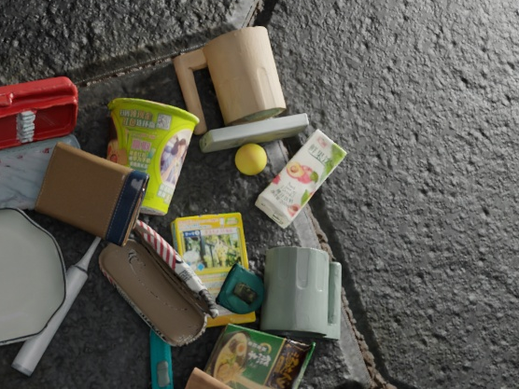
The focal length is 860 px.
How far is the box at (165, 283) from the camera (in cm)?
101.9
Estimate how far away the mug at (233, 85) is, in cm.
108.1
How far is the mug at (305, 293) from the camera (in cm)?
107.5
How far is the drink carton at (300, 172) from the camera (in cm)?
109.8
